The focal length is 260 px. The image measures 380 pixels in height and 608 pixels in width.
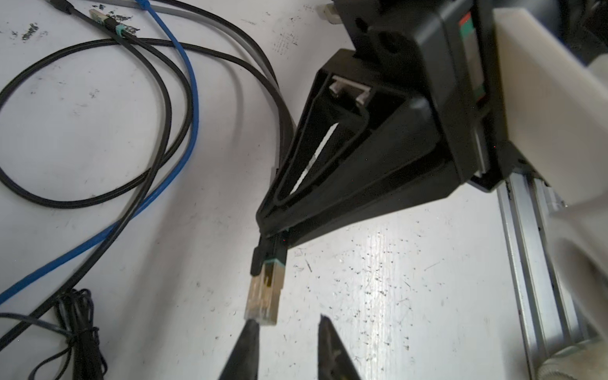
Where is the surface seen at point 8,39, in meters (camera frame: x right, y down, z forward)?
(-0.327, -0.155, 0.262)

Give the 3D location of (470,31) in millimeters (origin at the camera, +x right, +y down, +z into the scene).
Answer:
(48, -43, 79)

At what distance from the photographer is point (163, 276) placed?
0.703 ft

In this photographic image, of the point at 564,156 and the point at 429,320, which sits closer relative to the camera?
the point at 564,156

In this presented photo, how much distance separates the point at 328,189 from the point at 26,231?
260mm

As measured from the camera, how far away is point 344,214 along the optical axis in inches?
4.48

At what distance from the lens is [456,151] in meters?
0.101

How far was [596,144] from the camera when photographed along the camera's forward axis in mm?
71

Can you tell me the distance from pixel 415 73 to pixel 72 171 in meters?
0.288

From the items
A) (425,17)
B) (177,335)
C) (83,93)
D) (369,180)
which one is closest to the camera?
(425,17)

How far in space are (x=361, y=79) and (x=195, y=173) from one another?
198mm

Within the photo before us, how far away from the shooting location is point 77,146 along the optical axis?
23.8 centimetres

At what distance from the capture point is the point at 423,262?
0.270m

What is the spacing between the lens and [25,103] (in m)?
0.241

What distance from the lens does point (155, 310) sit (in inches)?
8.07

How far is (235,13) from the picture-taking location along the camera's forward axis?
13.72 inches

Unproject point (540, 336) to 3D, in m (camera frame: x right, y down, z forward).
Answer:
(0.219, 0.127, 0.268)

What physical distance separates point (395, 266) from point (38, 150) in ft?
1.153

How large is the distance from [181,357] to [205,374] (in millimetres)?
22

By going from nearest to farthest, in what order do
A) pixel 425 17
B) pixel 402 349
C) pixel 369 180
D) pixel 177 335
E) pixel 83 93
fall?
pixel 425 17 → pixel 369 180 → pixel 177 335 → pixel 402 349 → pixel 83 93

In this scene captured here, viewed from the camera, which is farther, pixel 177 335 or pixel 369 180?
pixel 177 335

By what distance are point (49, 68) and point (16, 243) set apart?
18.0 cm

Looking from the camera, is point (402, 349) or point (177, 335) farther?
point (402, 349)
